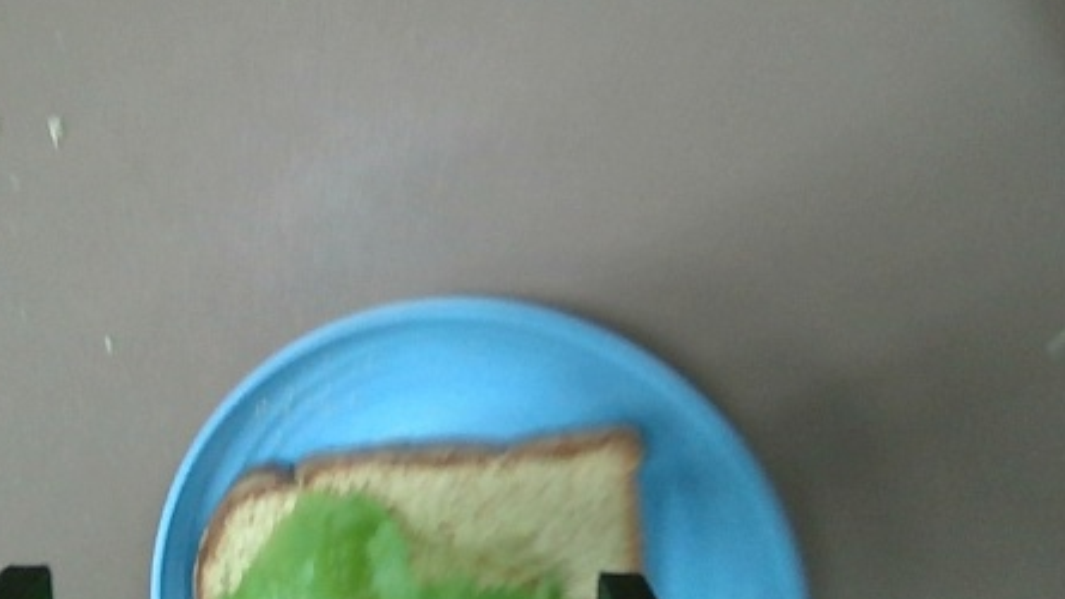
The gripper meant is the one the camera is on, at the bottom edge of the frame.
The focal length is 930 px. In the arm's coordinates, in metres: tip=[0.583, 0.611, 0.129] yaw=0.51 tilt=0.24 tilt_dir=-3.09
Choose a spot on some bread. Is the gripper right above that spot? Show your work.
Bread: at (498, 513)
Going straight down, the gripper lands at: (435, 459)
Error right in the picture ~ 0.018 m
Error up in the picture ~ -0.015 m
Picture right, in the arm's axes = (cos(yaw), sin(yaw)) = (cos(0.51), sin(0.51)) = (0.873, 0.488)
Picture up, in the arm's axes = (-sin(yaw), cos(yaw)) = (-0.488, 0.873)
Move = error right * picture right + error up * picture up = 0.018 * (0.873, 0.488) + (-0.015) * (-0.488, 0.873) = (0.023, -0.004) m
New position = tip + move = (0.583, 0.611) + (0.023, -0.004) = (0.606, 0.607) m
Distance to move = sqrt(0.023**2 + (-0.004)**2) = 0.023 m
Lined up (within 0.02 m)? 0.023 >= 0.02, so no
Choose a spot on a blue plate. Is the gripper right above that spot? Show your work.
Blue plate: at (424, 370)
Going straight down, the gripper lands at: (435, 459)
Error right in the picture ~ -0.005 m
Error up in the picture ~ 0.024 m
Picture right, in the arm's axes = (cos(yaw), sin(yaw)) = (cos(0.51), sin(0.51)) = (0.873, 0.488)
Picture up, in the arm's axes = (-sin(yaw), cos(yaw)) = (-0.488, 0.873)
Move = error right * picture right + error up * picture up = -0.005 * (0.873, 0.488) + 0.024 * (-0.488, 0.873) = (-0.016, 0.019) m
New position = tip + move = (0.583, 0.611) + (-0.016, 0.019) = (0.567, 0.630) m
Distance to move = sqrt((-0.016)**2 + 0.019**2) = 0.025 m
Lined up (within 0.02 m)? 0.025 >= 0.02, so no
